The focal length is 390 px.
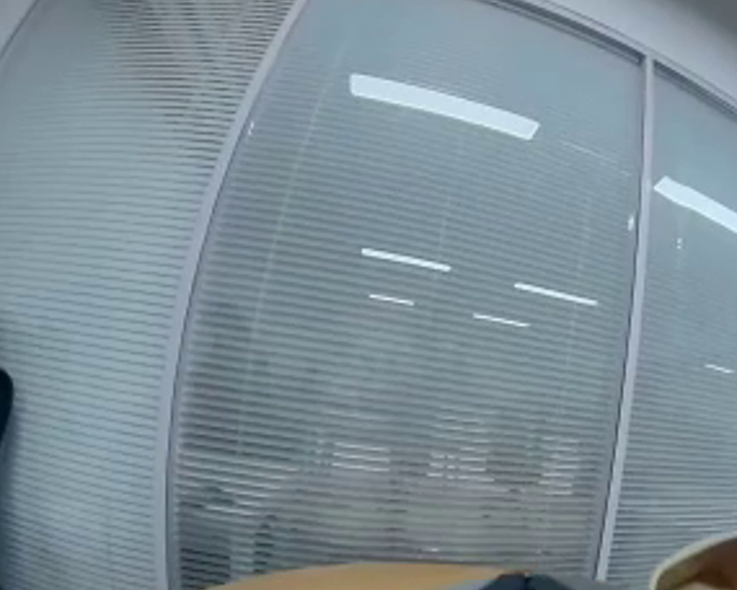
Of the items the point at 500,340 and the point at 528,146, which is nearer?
the point at 500,340

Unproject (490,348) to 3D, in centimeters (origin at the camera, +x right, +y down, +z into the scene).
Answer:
(28.1, 12.1, 89.1)

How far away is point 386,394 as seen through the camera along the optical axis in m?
0.879

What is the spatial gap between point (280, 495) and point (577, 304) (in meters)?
0.859

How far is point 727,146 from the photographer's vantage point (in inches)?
40.38

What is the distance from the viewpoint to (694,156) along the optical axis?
3.310 ft

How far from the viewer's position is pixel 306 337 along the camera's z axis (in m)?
0.918

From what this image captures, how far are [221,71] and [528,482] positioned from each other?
1348 mm

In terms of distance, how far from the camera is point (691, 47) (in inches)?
45.16

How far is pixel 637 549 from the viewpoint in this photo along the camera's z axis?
2.397 feet

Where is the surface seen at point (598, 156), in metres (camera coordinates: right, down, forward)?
(0.628, -0.439, 1.006)

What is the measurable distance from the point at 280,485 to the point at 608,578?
89.0cm

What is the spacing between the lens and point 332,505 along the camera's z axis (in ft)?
2.718

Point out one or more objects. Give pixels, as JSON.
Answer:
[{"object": "container", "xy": [725, 568]}]

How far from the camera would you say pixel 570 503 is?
2.582 ft

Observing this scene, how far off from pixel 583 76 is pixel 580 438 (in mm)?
1121

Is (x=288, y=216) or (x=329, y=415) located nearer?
(x=329, y=415)

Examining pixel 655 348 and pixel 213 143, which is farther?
pixel 213 143
